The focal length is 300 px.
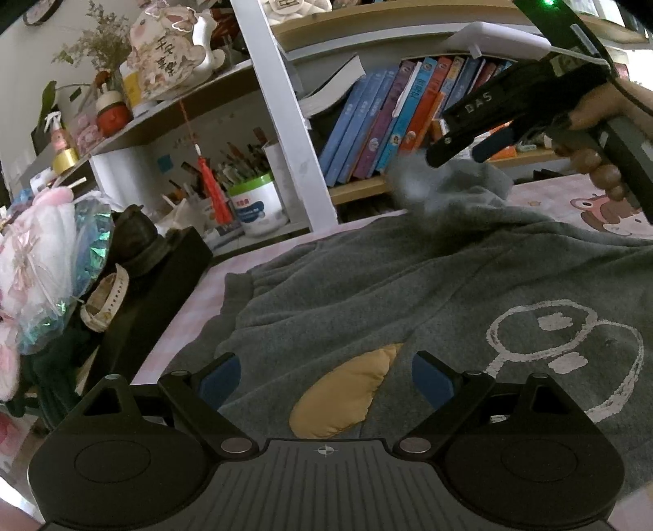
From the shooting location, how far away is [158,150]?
673mm

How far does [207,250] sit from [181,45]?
1.173 ft

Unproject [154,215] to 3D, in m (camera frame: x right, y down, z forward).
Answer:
(-0.397, -0.154, 0.608)

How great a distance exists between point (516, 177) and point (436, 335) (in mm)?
701

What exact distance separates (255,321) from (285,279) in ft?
0.178

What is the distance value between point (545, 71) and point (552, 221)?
13.4 centimetres

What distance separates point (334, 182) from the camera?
0.511 m

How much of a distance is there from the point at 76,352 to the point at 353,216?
1.498 feet

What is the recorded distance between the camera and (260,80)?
1.164 ft

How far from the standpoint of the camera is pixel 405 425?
134mm

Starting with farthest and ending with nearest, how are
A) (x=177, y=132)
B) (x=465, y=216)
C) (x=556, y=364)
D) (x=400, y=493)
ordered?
1. (x=177, y=132)
2. (x=465, y=216)
3. (x=556, y=364)
4. (x=400, y=493)

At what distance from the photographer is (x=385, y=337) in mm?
187

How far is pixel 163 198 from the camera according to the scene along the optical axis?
0.638 m

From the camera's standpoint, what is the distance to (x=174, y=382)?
0.277ft

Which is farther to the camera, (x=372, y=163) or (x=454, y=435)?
(x=372, y=163)

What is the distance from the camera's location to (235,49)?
38.9 centimetres

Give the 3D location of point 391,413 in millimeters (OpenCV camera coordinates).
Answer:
(33, 66, 143)

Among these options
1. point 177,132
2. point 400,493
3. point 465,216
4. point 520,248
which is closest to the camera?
point 400,493

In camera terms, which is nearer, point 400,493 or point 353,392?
point 400,493

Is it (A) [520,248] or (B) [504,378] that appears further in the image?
(A) [520,248]

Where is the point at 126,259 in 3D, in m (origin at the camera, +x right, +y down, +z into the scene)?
(-0.288, -0.033, 0.370)

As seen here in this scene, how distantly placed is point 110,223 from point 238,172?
1.065 feet

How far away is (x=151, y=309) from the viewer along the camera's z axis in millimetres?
340
